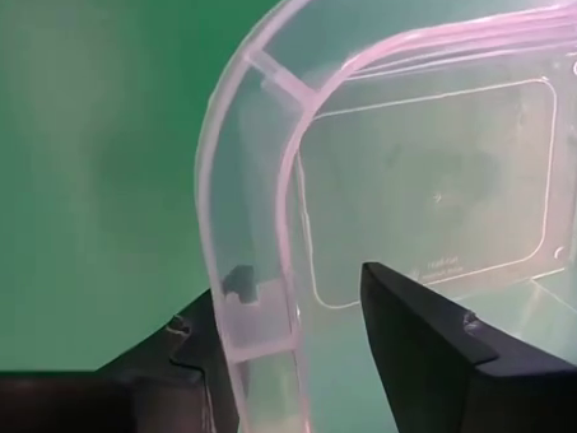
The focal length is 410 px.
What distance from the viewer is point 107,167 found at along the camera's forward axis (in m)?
0.19

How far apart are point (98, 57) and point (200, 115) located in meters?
0.05

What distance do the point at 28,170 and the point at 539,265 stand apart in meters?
0.31

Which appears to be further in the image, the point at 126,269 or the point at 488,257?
the point at 488,257

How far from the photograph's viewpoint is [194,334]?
0.07 metres

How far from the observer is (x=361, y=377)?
273 mm

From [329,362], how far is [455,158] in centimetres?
14.4

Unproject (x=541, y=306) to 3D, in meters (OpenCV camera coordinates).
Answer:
(0.182, 0.064, 0.299)

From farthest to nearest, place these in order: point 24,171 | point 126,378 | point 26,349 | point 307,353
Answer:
1. point 307,353
2. point 26,349
3. point 24,171
4. point 126,378

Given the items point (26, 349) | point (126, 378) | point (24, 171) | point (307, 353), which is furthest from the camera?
point (307, 353)

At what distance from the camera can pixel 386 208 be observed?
237 millimetres

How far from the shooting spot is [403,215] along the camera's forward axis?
0.24 metres

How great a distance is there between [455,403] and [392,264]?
0.624 feet

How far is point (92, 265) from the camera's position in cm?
20.3

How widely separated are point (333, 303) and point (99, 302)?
0.423 feet

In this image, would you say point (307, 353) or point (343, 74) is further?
point (307, 353)

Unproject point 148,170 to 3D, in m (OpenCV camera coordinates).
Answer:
(-0.066, -0.022, 0.194)

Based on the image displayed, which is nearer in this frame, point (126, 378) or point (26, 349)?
point (126, 378)

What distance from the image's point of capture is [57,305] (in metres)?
0.20

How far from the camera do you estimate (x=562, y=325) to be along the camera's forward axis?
12.19 inches

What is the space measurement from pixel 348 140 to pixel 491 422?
0.17 metres

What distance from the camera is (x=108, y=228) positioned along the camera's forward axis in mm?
199

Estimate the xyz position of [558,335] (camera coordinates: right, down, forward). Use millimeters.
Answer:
(202, 89, 311)
